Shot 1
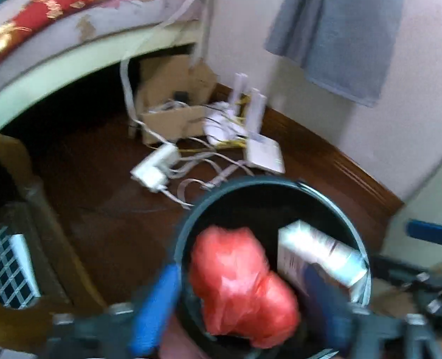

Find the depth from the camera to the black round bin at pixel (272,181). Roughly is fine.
28 cm

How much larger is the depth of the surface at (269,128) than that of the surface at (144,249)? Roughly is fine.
32 cm

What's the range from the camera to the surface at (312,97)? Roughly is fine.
62 cm

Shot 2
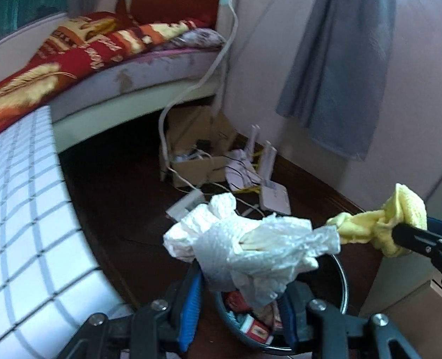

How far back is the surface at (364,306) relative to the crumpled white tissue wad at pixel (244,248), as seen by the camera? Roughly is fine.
35 cm

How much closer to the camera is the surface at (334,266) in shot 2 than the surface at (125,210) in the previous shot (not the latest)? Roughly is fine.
18 cm

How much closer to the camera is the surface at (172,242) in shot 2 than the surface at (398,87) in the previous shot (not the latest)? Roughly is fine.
27 cm

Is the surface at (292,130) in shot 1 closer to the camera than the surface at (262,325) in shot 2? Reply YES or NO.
NO

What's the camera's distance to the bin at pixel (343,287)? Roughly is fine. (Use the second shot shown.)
29 cm

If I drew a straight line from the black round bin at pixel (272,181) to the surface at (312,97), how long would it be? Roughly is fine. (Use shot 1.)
49 cm

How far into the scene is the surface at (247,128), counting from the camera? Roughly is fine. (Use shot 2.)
96 cm

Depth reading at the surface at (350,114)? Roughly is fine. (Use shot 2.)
44 cm

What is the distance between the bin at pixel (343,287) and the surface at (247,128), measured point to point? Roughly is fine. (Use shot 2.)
79 cm

